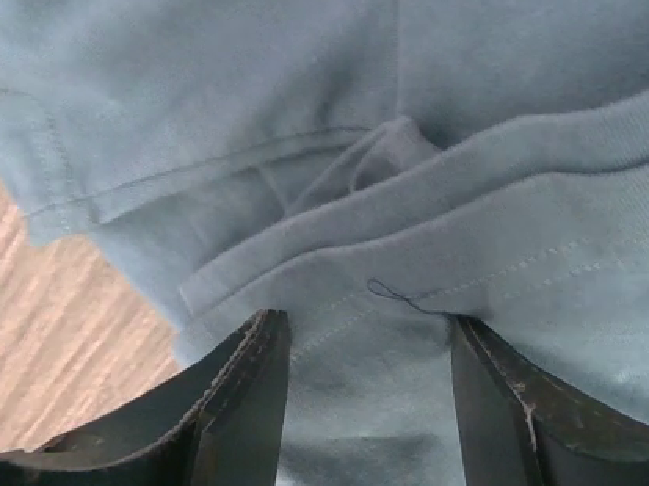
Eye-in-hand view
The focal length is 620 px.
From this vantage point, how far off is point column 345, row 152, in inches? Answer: 5.6in.
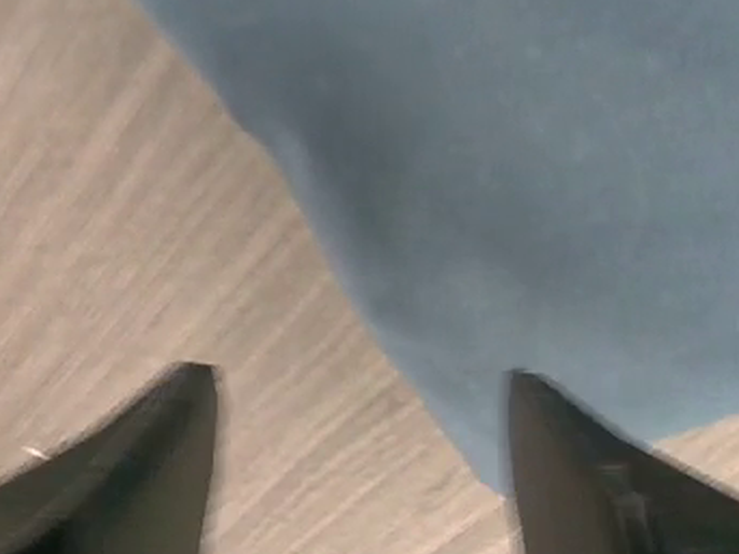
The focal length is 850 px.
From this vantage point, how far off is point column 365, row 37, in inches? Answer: 7.5in.
